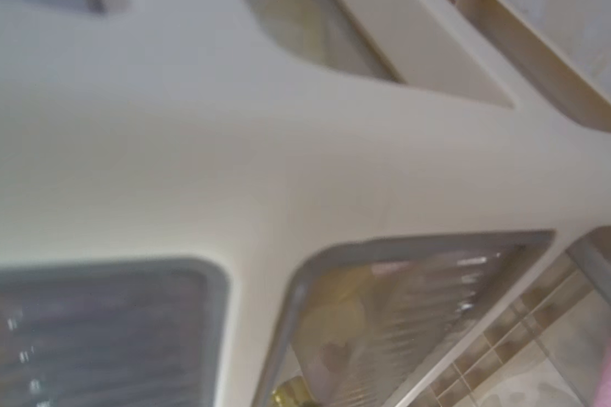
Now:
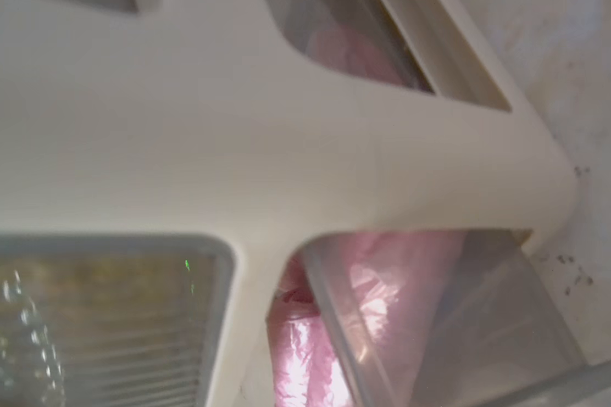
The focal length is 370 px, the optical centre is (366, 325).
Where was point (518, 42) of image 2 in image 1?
[604, 71]
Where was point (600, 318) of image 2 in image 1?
out of view
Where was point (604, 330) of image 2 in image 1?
out of view
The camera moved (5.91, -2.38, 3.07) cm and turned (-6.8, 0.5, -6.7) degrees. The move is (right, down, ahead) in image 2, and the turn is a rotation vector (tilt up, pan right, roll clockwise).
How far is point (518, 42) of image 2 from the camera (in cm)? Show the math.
In image 1: (604, 71)
Lens distortion: small, but non-square pixels can throw off triangulation
Depth by eye ~ 10.0 cm
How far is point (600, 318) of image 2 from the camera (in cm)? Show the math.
In image 1: out of view, so can't triangulate
Depth by eye ~ 9.5 cm
